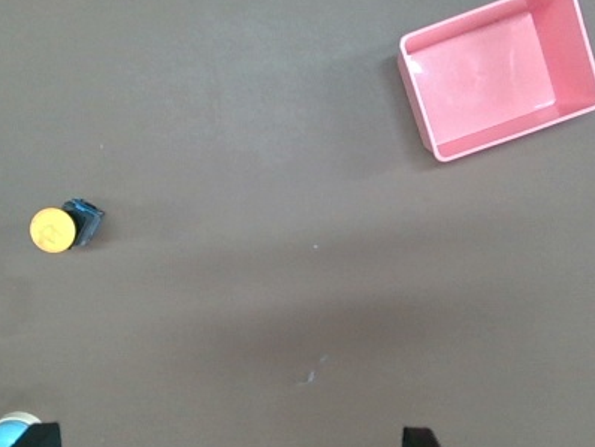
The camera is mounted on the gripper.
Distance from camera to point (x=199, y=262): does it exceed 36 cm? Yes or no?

Yes.

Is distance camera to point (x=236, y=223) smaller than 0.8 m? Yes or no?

Yes.

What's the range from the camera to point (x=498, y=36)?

About 0.539 m.

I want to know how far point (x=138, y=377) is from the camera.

About 0.585 m.

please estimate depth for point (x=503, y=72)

About 0.544 m.

